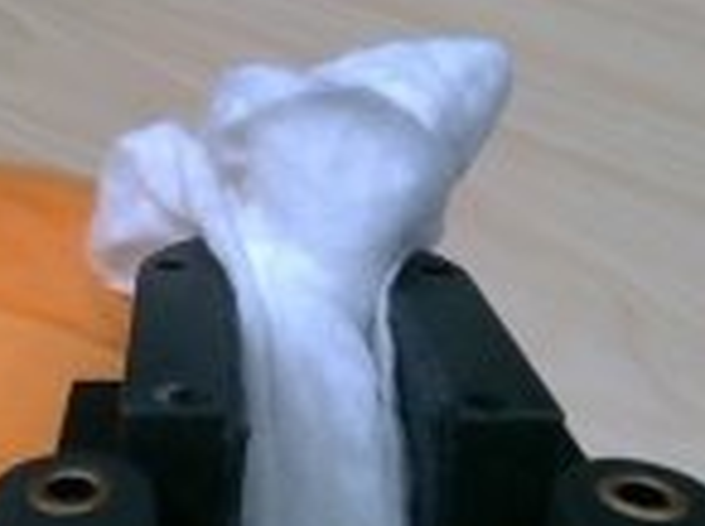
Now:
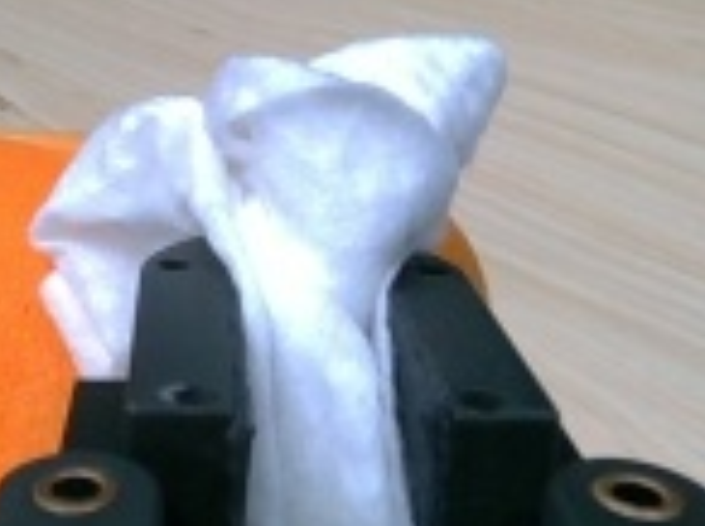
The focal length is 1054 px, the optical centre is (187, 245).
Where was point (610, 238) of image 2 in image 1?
[599, 88]
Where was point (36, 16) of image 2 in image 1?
out of view
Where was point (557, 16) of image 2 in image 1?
out of view
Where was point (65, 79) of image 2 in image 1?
out of view
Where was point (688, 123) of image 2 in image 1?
out of view
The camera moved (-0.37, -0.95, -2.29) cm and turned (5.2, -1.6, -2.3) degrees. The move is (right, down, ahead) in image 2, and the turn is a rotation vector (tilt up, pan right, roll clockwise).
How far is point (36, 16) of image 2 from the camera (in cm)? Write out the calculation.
Match in image 1: out of view, so can't triangulate
Depth ≈ 47.8 cm
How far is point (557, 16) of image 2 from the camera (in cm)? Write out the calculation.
Match in image 1: out of view, so can't triangulate
Depth ≈ 38.4 cm
